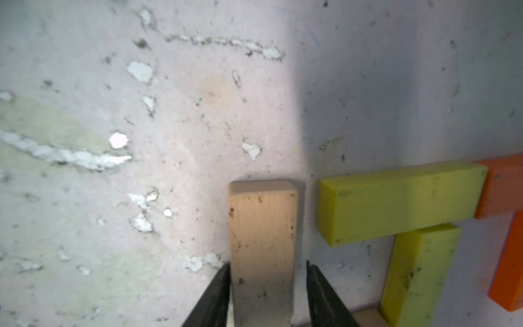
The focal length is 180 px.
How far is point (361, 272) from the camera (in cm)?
11.6
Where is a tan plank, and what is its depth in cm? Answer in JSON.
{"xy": [262, 201], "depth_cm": 7.1}
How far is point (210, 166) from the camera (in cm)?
8.0
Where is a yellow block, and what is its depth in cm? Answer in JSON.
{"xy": [423, 248], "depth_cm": 10.1}
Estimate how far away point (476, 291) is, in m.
0.147
